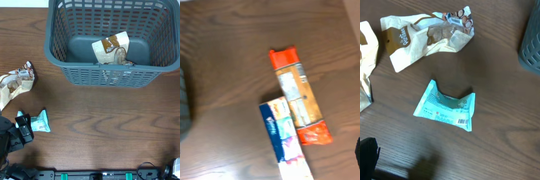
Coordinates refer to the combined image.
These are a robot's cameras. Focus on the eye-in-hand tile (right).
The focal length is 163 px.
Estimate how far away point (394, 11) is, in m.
0.409
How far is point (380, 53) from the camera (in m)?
0.380
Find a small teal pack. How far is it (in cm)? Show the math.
Position in the image: (446, 106)
Opposite edges: (421, 97), (473, 112)
Span in the image = √((473 - 421)² + (112 - 97)²) = 54 px
Physical span ≈ 11.7 cm
Distance = focal length × physical span / span in the image = 163 × 11.7 / 54 = 35.3 cm
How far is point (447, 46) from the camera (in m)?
0.390
